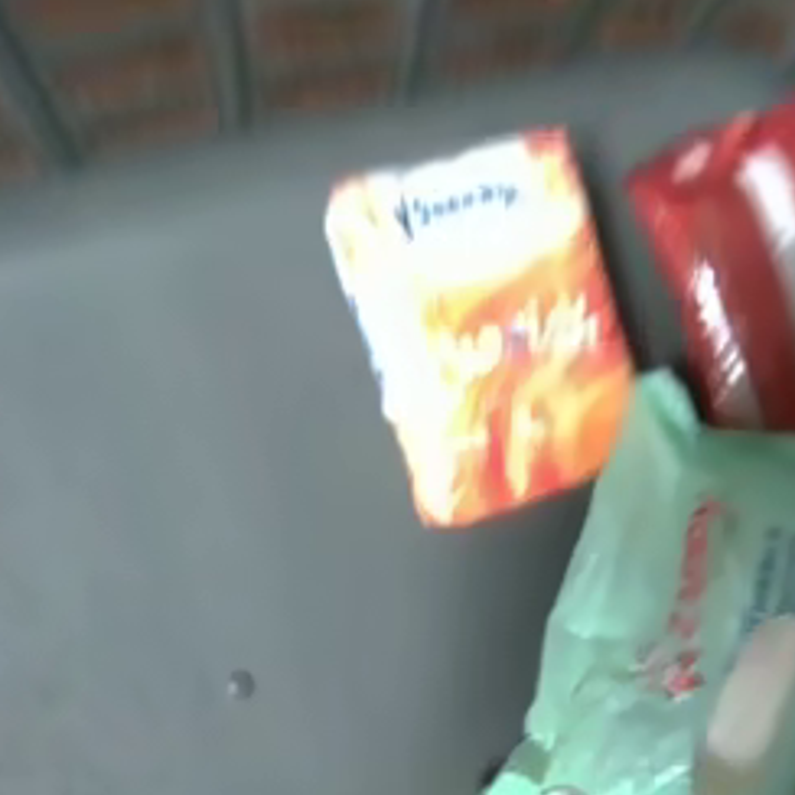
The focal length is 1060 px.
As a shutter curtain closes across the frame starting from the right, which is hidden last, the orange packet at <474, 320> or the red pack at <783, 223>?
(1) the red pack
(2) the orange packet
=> 2
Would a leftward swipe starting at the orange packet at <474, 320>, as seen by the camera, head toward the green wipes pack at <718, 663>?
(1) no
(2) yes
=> 1
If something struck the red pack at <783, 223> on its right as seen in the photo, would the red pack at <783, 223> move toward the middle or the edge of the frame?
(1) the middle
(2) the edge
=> 1
